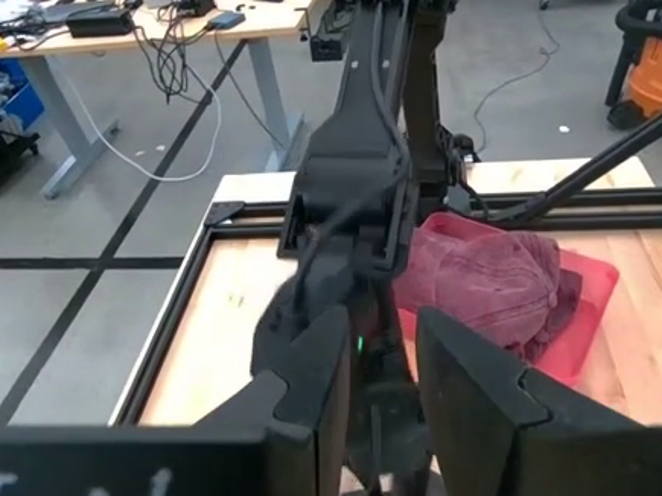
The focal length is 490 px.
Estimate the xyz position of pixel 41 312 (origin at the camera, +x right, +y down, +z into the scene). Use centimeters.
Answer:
(-121.1, 27.1, 206.9)

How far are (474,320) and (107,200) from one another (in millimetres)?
2500

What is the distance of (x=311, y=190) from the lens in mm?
328

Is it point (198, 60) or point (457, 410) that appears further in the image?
point (198, 60)

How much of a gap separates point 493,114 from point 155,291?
1.997m

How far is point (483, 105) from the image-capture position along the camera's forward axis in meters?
2.812

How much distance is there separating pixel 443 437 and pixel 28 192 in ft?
10.585

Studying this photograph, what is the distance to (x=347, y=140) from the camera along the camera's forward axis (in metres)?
0.336

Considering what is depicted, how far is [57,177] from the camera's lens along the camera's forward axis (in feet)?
9.031

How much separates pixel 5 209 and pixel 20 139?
1.861 ft

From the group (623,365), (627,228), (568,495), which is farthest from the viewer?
(627,228)

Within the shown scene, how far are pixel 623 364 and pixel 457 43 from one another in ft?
11.013

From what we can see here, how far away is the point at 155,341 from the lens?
2.280 ft

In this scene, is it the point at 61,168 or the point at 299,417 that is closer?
the point at 299,417

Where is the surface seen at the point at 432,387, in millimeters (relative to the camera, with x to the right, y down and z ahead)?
(19, 26, 91)

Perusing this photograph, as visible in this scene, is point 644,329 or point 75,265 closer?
point 644,329

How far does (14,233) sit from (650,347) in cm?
279.3

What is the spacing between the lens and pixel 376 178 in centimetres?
31.6

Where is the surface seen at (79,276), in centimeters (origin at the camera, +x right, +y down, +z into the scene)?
(-112.0, 12.5, 220.6)

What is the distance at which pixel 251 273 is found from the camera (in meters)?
0.784

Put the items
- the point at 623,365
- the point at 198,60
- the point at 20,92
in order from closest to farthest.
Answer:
the point at 623,365
the point at 20,92
the point at 198,60

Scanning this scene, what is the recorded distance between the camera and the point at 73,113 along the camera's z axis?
9.326 feet

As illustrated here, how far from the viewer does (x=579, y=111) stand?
8.637 feet
